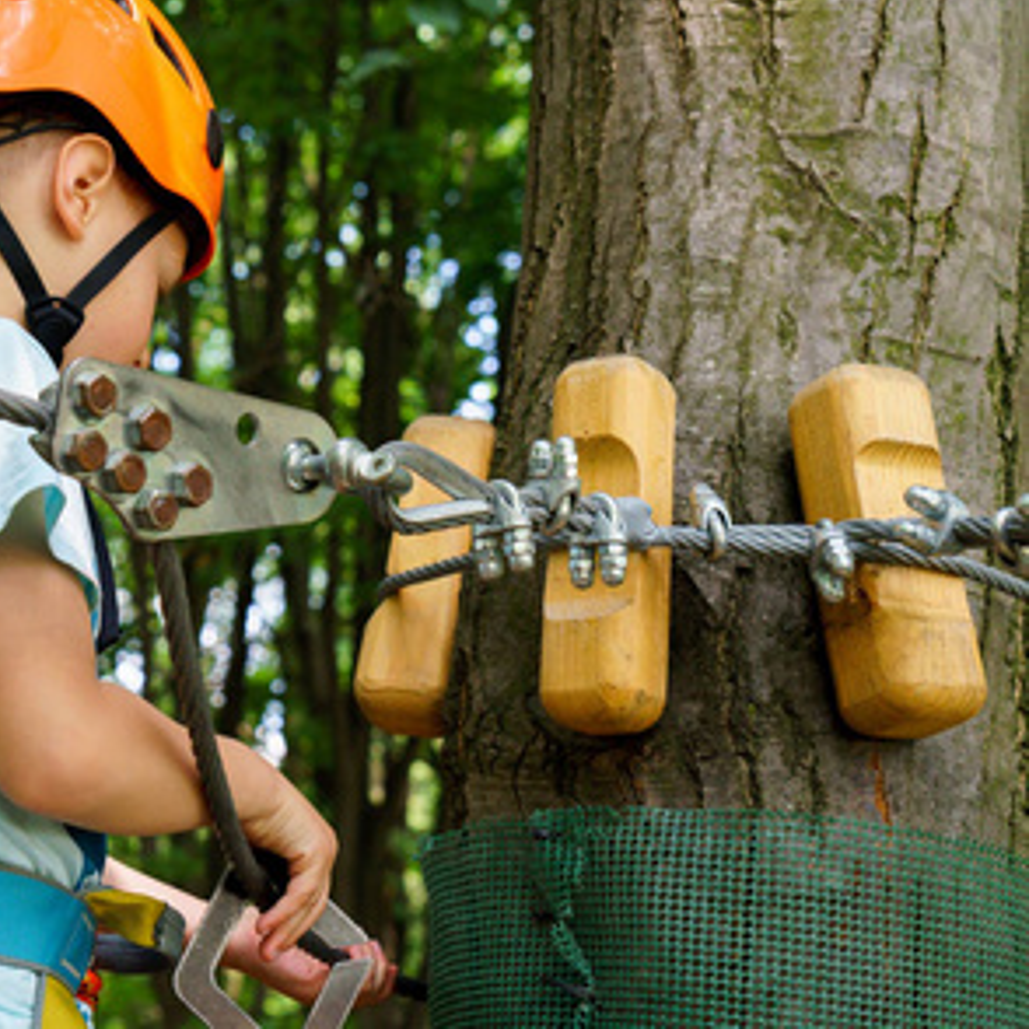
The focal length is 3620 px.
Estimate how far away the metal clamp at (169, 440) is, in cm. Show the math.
Endpoints: (38, 436), (330, 507)
Physical size: about 14.3 cm
Size in the image = sqrt((330 - 38)^2 + (507 - 436)^2) = 301 px
Distance = focal length * physical size / size in the image = 3620 * 14.3 / 301 = 172.0 cm
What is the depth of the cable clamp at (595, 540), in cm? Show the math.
Endpoints: (589, 493), (589, 587)
Physical size: about 5.0 cm
Size in the image = 587 - 493 = 94 px
Distance = focal length * physical size / size in the image = 3620 * 5.0 / 94 = 192.6 cm
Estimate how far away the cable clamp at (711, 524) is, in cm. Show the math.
Endpoints: (695, 484), (726, 553)
Physical size: about 4.0 cm
Size in the image = sqrt((726 - 695)^2 + (553 - 484)^2) = 76 px
Distance = focal length * physical size / size in the image = 3620 * 4.0 / 76 = 190.5 cm
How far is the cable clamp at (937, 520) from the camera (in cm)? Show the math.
Endpoints: (897, 522), (964, 522)
Physical size: about 3.5 cm
Size in the image = 964 - 897 = 67 px
Distance = focal length * physical size / size in the image = 3620 * 3.5 / 67 = 189.1 cm
